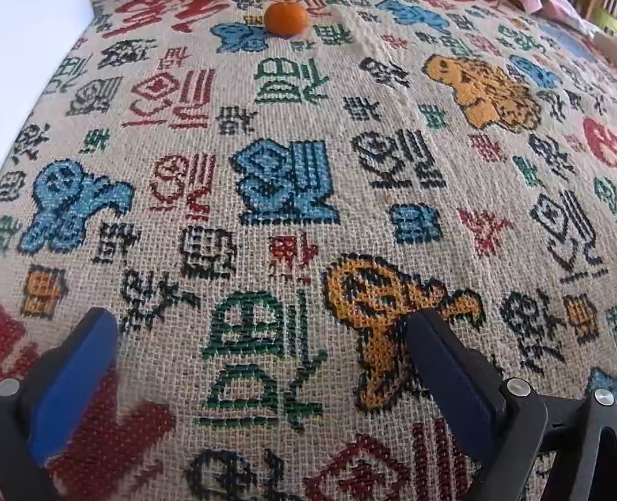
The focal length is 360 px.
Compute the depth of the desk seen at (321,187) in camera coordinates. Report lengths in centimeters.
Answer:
14.7
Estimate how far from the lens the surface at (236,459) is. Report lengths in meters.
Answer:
0.091
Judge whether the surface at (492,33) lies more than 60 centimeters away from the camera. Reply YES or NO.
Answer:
NO
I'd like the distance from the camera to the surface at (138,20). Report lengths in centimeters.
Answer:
23.8
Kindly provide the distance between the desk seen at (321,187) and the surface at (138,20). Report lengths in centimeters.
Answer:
24.9
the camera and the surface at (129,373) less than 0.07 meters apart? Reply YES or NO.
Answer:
NO
